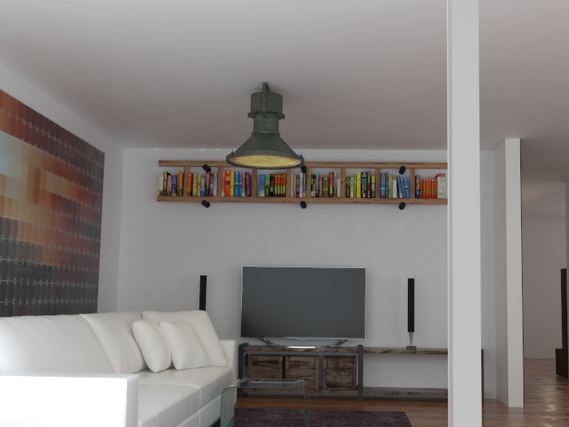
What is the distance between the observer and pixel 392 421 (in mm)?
5412

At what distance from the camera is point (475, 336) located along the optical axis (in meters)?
2.17

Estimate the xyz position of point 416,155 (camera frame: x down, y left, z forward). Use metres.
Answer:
(-0.60, -1.36, 7.27)

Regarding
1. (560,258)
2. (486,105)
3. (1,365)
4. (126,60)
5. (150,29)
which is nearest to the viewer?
(1,365)

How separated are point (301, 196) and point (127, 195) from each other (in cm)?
184

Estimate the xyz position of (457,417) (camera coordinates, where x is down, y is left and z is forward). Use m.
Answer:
(0.63, -0.53, 2.15)

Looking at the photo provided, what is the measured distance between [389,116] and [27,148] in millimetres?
2872

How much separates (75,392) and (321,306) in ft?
13.6

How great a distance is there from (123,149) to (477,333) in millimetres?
5913

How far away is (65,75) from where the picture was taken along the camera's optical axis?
514 centimetres

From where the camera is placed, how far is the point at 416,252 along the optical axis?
715 cm

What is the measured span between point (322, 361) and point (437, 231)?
176 cm

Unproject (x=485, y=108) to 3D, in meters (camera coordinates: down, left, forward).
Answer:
(-0.85, -1.63, 5.68)

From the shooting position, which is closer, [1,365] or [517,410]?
[1,365]

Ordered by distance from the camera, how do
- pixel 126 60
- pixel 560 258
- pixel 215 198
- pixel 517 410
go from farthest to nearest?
pixel 560 258 > pixel 215 198 > pixel 517 410 > pixel 126 60

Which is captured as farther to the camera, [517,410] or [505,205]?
[505,205]

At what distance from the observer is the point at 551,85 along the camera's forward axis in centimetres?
503

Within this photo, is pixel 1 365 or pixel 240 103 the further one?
pixel 240 103

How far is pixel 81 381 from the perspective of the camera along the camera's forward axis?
119 inches

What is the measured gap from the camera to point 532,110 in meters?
5.68

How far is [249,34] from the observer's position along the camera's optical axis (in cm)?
425

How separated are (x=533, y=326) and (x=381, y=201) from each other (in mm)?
6608

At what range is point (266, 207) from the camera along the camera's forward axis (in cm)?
734
